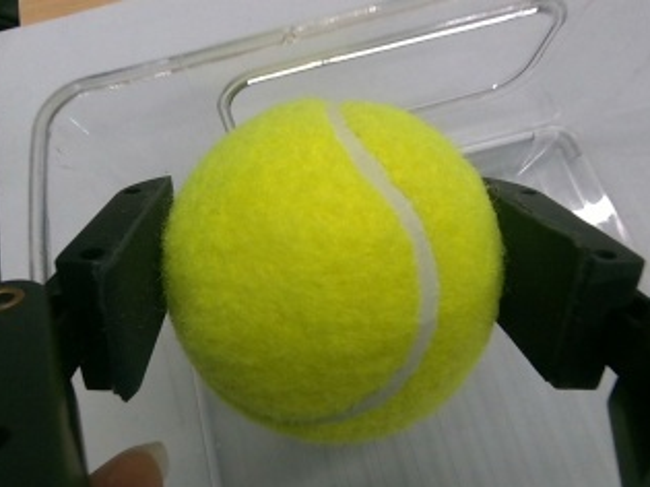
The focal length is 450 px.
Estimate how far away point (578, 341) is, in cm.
7.9
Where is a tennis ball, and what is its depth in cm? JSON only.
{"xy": [333, 240], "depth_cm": 7.4}
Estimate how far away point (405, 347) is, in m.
0.077
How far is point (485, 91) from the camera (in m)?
0.169
